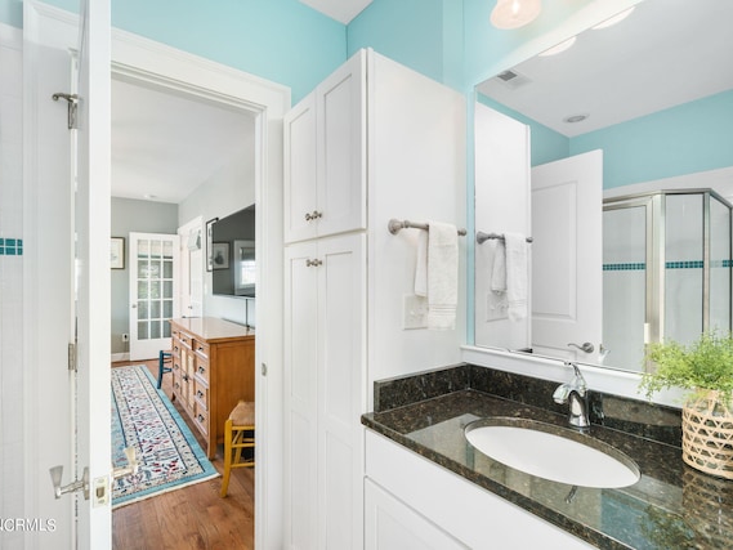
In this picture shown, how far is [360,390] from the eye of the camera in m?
1.23

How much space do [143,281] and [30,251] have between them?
17.0 ft

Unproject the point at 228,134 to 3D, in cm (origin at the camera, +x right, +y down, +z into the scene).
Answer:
(-130, -132, 345)

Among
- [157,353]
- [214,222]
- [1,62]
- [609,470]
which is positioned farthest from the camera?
[157,353]

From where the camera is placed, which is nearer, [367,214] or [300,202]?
[367,214]

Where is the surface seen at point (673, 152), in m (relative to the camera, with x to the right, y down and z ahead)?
(0.84, -0.33, 1.05)

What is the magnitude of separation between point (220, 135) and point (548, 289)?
10.6 feet

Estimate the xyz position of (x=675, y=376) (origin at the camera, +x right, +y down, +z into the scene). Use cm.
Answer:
(72, 24, 90)

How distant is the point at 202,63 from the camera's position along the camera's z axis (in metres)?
1.54

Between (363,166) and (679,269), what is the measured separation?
3.05ft

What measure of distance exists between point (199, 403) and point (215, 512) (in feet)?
3.57

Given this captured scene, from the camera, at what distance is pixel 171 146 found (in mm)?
3726

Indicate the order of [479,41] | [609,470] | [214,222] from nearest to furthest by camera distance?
[609,470] < [479,41] < [214,222]

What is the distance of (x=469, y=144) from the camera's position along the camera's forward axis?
1559mm

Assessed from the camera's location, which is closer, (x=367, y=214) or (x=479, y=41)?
(x=367, y=214)

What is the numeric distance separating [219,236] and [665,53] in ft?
12.8

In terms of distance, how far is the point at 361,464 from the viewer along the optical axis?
1218mm

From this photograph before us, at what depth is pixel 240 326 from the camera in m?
3.60

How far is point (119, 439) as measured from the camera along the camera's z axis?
2.87 meters

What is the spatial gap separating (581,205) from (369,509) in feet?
4.00

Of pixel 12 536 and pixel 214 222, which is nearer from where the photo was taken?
pixel 12 536

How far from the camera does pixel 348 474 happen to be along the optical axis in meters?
1.27

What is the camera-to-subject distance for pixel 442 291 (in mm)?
1280
